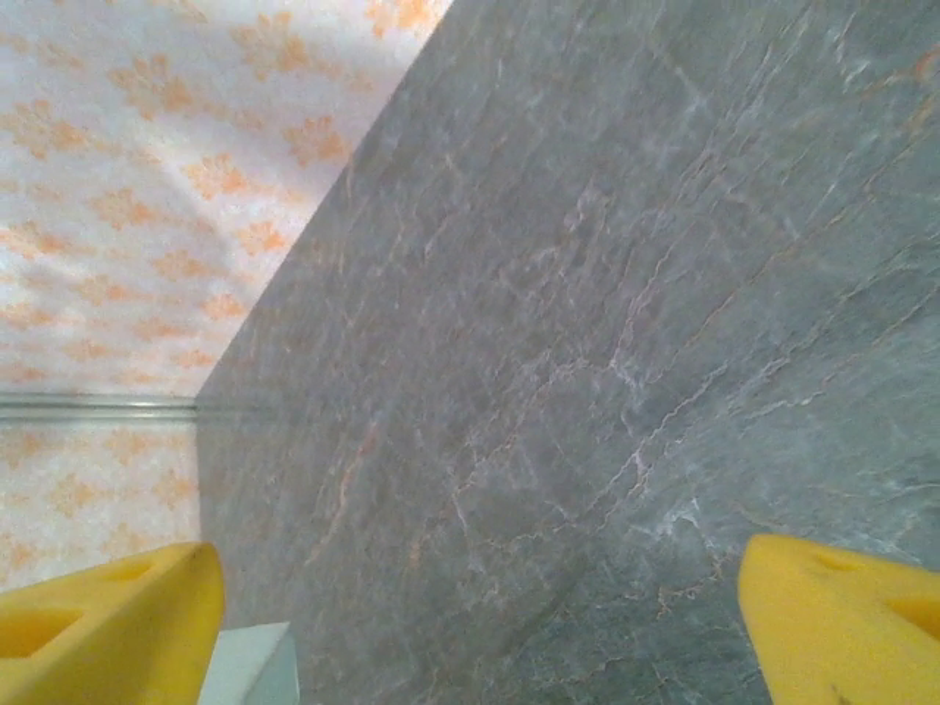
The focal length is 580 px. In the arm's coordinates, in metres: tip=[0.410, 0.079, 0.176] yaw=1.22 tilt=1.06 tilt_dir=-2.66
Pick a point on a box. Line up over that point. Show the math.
Box: pixel (250, 664)
Spot straight below the gripper: (860, 505)
Error right in the picture ~ -0.191 m
Error up in the picture ~ -0.073 m
Picture right, in the arm's axes = (cos(yaw), sin(yaw)) = (cos(1.22), sin(1.22)) = (0.344, 0.939)
Picture up, in the arm's axes = (-sin(yaw), cos(yaw)) = (-0.939, 0.344)
Move = error right * picture right + error up * picture up = -0.191 * (0.344, 0.939) + (-0.073) * (-0.939, 0.344) = (0.003, -0.204) m
Goal = tip + move = (0.410, 0.079) + (0.003, -0.204) = (0.413, -0.125) m
Length of the move = sqrt(0.003**2 + (-0.204)**2) = 0.204 m
Lined up before the move (within 0.02 m)? 0.204 >= 0.02, so no
